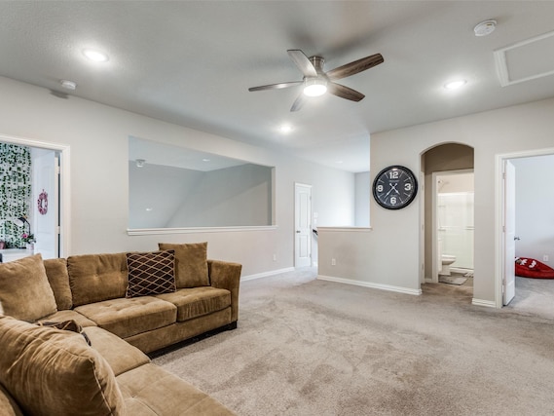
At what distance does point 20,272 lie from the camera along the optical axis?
206 centimetres

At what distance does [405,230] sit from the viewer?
15.1 ft

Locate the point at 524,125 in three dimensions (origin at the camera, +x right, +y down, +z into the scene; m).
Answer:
(3.08, -1.03, 3.66)

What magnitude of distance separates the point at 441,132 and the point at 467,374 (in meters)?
3.28

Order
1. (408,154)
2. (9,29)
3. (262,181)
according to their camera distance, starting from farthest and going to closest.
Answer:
(262,181) > (408,154) > (9,29)

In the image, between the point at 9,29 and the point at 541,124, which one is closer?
the point at 9,29

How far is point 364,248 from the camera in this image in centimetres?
505

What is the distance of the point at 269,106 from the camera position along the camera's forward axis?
3.69 meters

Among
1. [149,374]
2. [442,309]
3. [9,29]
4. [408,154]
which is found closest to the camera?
[149,374]

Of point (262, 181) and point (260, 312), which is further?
point (262, 181)

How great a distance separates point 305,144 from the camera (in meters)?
5.65

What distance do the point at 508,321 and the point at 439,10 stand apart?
3.32m

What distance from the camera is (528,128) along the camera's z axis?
3.63 metres

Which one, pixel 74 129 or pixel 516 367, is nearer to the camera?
pixel 516 367

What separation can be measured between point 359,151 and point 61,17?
5.39 metres

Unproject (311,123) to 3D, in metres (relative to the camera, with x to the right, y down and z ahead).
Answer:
(0.51, -1.28, 4.36)

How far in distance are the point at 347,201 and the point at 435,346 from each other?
21.0ft

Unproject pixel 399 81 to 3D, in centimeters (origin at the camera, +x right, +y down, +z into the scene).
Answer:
(127, -132, 302)

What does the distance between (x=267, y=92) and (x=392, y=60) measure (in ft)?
4.34

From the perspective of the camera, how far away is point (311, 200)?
7.17 meters

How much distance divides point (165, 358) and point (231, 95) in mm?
2788

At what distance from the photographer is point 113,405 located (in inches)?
29.2

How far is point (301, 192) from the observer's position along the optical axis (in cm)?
685
